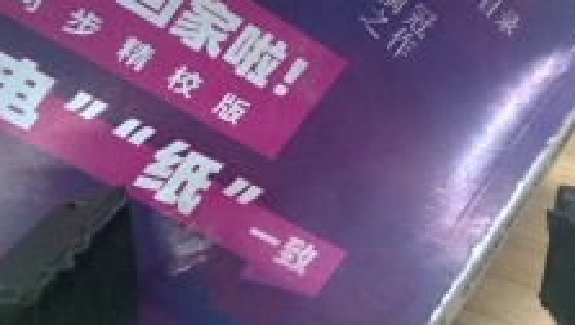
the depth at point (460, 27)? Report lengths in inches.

4.2 in

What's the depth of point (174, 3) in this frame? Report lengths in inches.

3.5 in

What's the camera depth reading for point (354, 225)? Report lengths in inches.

3.9 in

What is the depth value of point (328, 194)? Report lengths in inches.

3.9 in

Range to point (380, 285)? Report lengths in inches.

3.7 in

